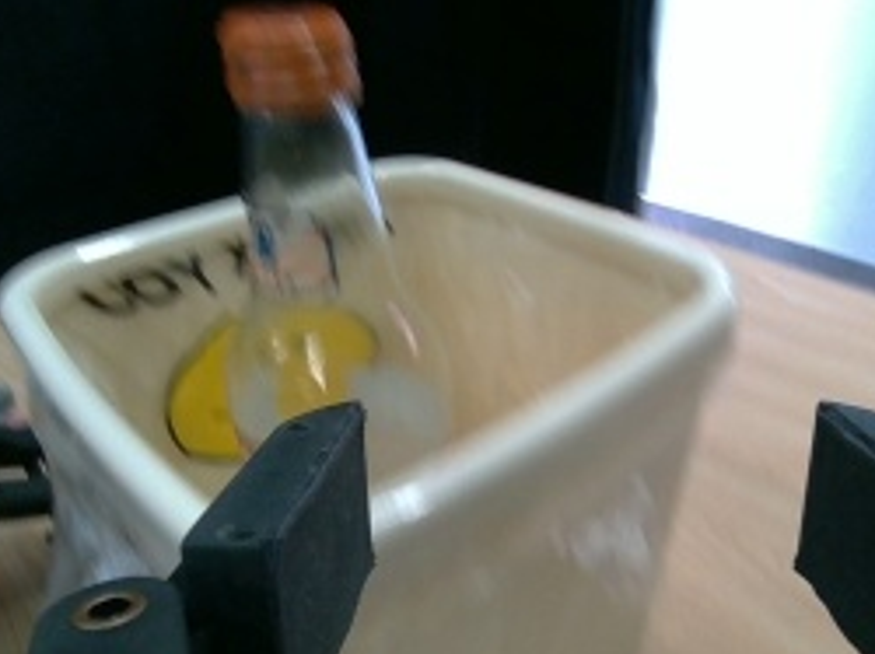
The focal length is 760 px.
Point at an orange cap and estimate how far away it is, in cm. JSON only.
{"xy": [288, 40], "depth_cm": 16.2}
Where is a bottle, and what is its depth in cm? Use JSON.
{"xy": [334, 340], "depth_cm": 19.5}
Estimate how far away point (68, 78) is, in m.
1.09
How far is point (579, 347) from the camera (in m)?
0.26
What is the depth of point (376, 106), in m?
1.45
